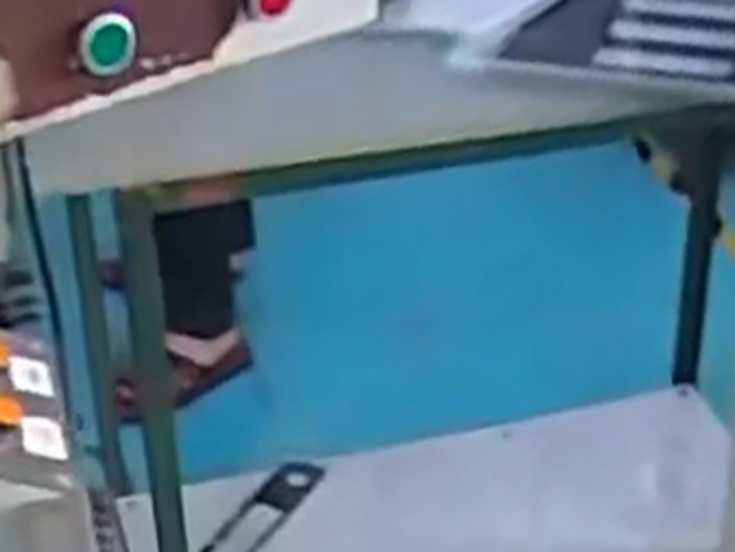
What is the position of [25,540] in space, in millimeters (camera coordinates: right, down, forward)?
(-153, 118, 694)

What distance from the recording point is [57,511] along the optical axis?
2.283 feet

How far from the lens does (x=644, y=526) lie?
6.538 feet

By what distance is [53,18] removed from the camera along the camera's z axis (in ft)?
2.459

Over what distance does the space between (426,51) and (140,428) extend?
3.048ft

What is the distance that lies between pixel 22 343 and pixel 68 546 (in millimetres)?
122

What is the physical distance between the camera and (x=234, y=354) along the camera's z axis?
2.282m

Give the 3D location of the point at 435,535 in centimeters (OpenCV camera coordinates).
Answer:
(8.3, 32.0, 194.8)

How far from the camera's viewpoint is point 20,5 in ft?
2.367

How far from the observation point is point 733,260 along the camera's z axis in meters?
2.422

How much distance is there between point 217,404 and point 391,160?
3.519 feet

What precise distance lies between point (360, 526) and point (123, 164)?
80.5 centimetres

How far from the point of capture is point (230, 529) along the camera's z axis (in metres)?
1.883

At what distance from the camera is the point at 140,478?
2203 millimetres

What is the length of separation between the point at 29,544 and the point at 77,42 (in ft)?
0.775

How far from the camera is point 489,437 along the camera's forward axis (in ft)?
6.681

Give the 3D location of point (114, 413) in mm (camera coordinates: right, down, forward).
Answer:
(-352, 191, 2176)
